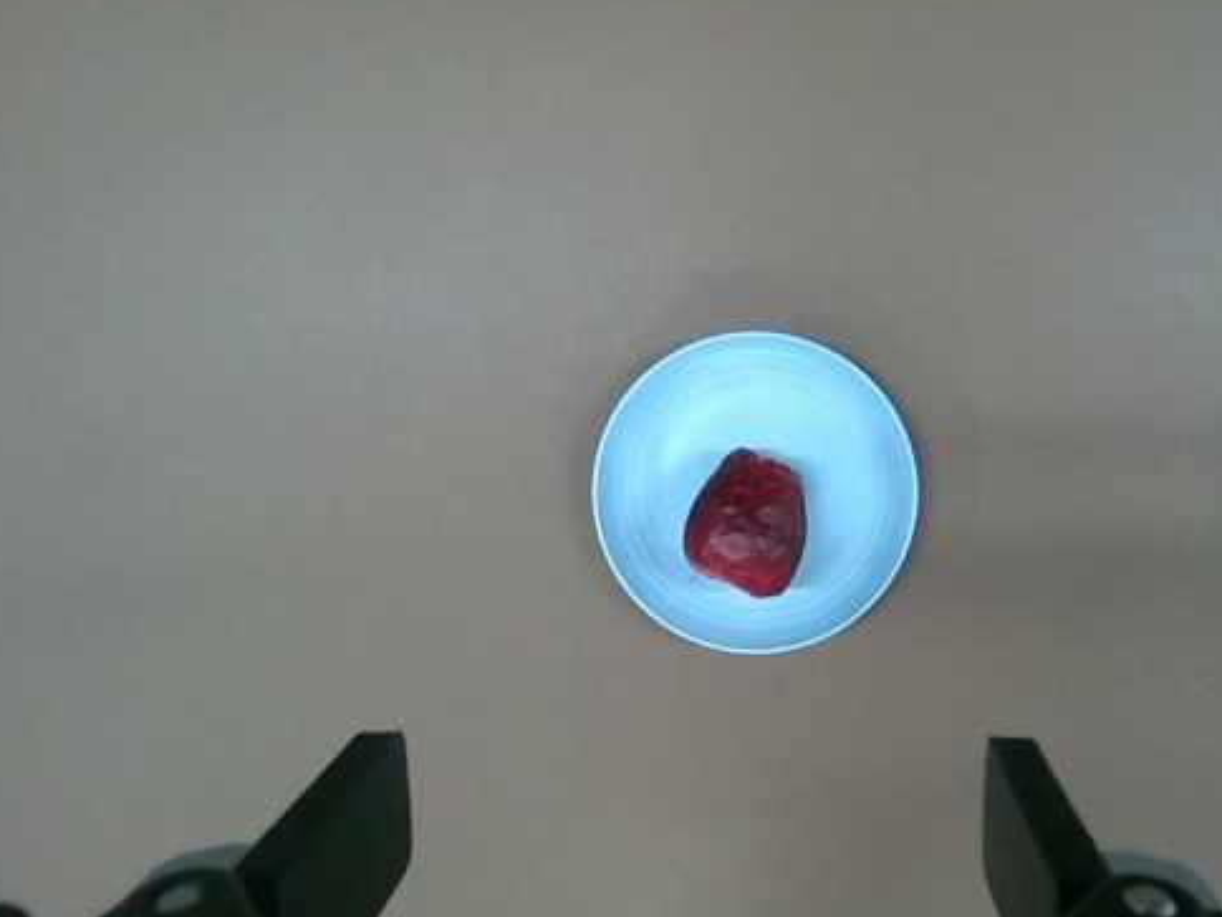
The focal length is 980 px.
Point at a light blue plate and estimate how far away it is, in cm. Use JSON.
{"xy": [781, 395], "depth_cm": 60.9}
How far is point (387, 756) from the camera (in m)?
0.142
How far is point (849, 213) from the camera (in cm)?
60.9
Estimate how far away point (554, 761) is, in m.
0.642
